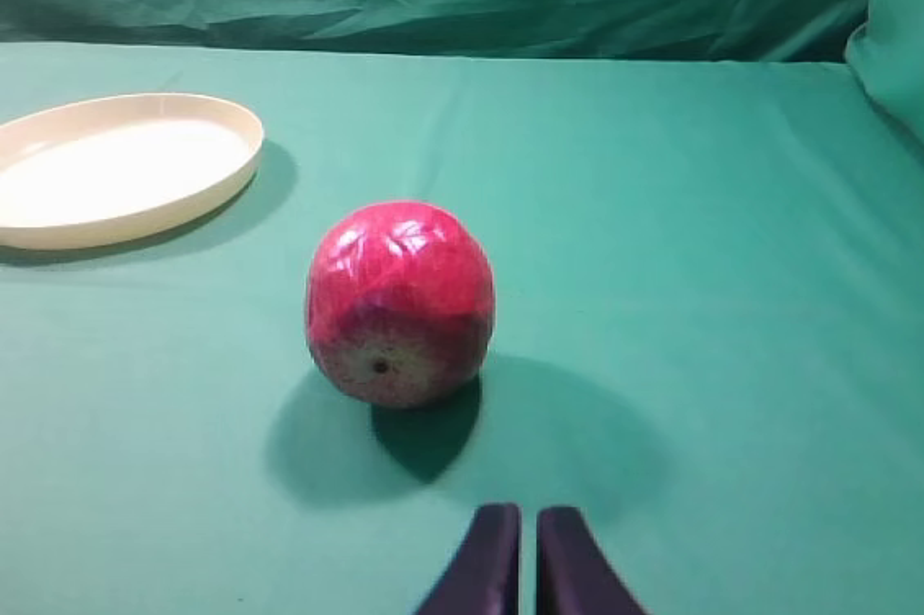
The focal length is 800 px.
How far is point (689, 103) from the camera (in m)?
0.602
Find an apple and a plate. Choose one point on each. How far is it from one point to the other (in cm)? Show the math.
Apple: at (399, 301), depth: about 28.8 cm
Plate: at (123, 169), depth: about 51.7 cm
Difference across the image: about 23.1 cm
Depth difference = 51.7 - 28.8 = 22.9 cm
Total distance = sqrt(difference across the image^2 + depth difference^2) = sqrt(23.1^2 + 22.9^2) = 32.5 cm
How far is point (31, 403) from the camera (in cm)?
35.0
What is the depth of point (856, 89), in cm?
61.7
